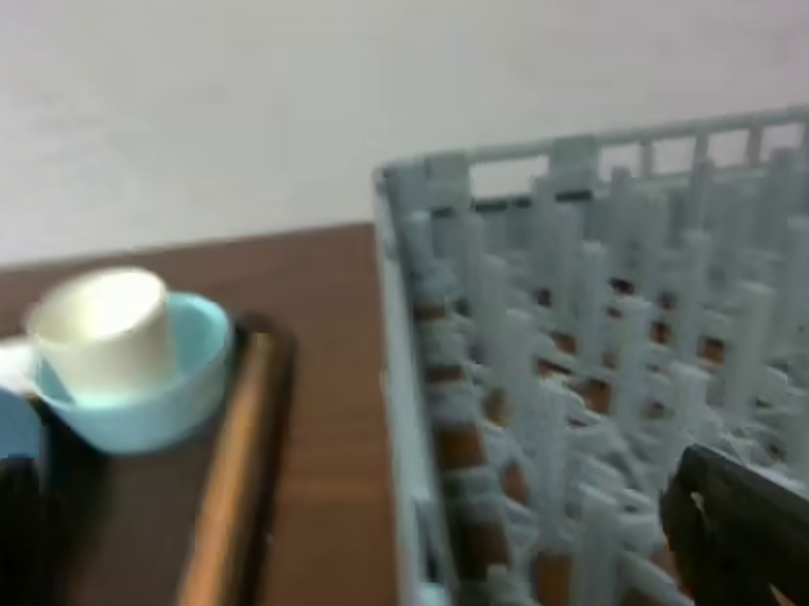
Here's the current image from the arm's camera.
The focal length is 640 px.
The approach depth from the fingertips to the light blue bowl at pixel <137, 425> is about 21.3 cm.
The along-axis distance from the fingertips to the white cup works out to 26.3 cm.
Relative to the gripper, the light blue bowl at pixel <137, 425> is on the left.
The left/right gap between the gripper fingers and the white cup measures 13.9 cm left.
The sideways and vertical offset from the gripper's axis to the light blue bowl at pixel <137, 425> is 11.7 cm left and 15.1 cm down.
